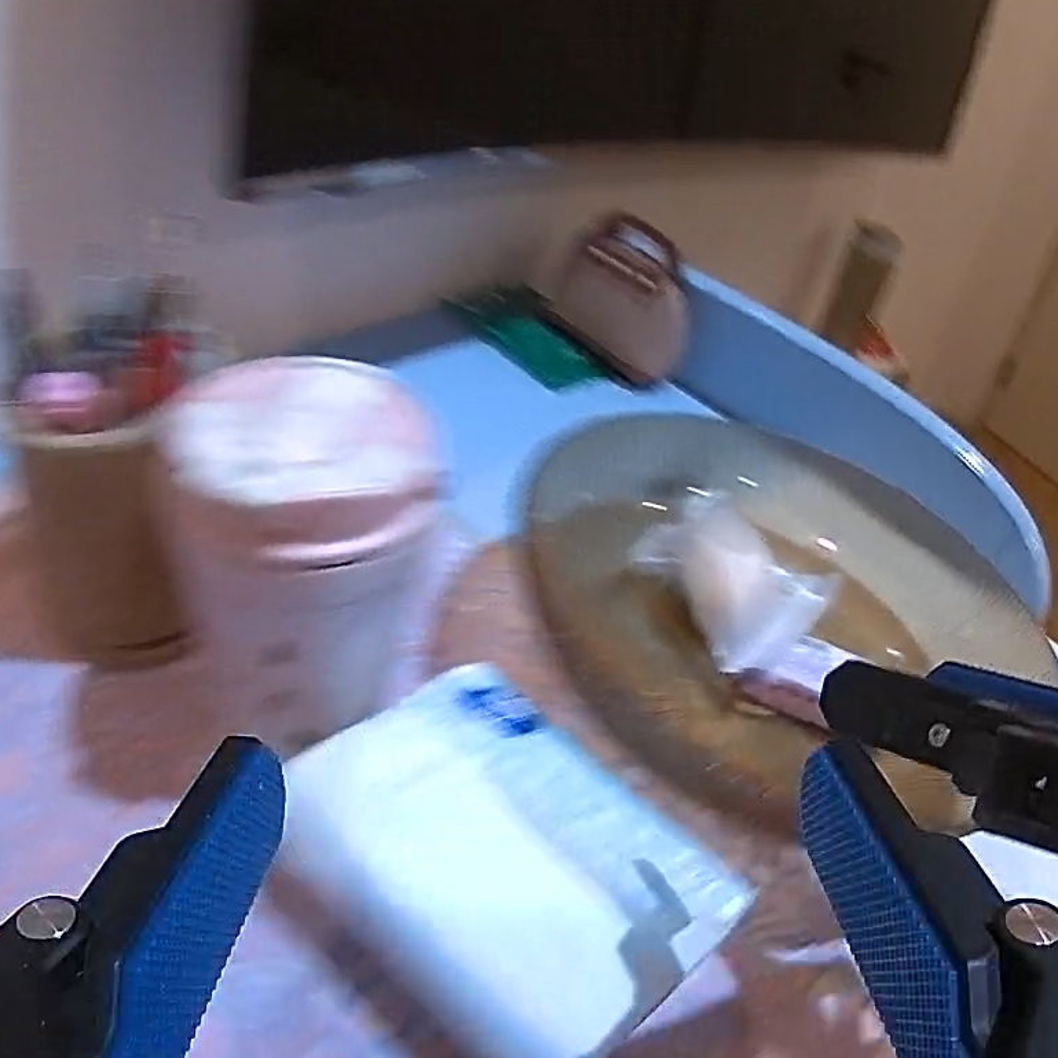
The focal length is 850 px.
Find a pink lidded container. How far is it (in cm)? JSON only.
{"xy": [310, 542], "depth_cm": 21.1}
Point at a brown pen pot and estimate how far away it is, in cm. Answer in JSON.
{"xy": [90, 484], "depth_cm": 25.0}
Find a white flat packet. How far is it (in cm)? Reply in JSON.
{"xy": [504, 857], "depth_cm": 24.3}
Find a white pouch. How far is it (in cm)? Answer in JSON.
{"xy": [735, 568], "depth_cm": 40.9}
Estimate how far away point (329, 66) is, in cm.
33.3
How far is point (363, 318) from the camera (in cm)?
59.4
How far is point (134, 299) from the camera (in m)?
0.27
